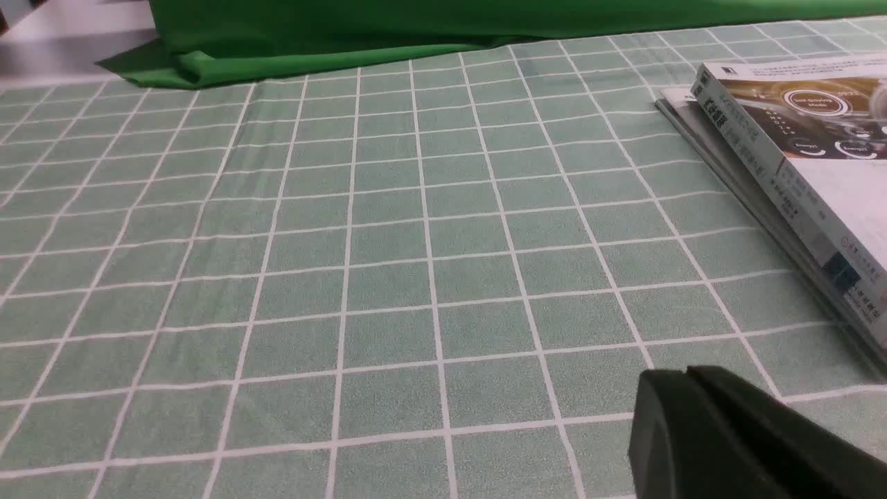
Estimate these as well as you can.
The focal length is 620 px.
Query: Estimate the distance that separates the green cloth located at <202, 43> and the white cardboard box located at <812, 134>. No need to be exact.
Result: The vector from the green cloth located at <202, 43> to the white cardboard box located at <812, 134> has a length of 501 millimeters.
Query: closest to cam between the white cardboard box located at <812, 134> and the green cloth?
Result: Between the white cardboard box located at <812, 134> and the green cloth, the one more in the foreground is the white cardboard box.
